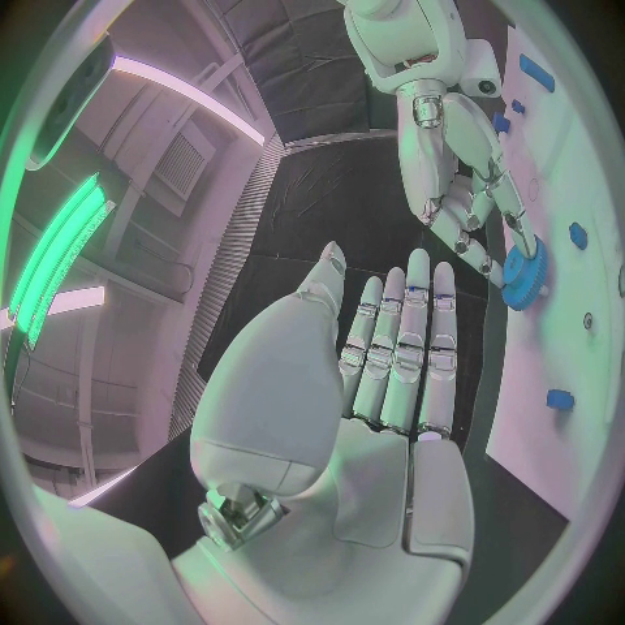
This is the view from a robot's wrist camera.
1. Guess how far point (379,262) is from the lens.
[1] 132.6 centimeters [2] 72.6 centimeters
[2] 72.6 centimeters
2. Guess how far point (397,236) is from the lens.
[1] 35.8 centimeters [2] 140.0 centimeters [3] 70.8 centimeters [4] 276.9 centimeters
[3] 70.8 centimeters
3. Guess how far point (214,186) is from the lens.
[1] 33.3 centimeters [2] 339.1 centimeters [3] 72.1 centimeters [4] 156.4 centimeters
[4] 156.4 centimeters
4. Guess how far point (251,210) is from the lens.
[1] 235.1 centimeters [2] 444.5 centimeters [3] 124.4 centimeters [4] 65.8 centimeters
[3] 124.4 centimeters
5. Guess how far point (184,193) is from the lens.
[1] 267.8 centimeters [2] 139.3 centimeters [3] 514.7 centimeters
[2] 139.3 centimeters
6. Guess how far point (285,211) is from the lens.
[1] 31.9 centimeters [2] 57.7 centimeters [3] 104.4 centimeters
[3] 104.4 centimeters
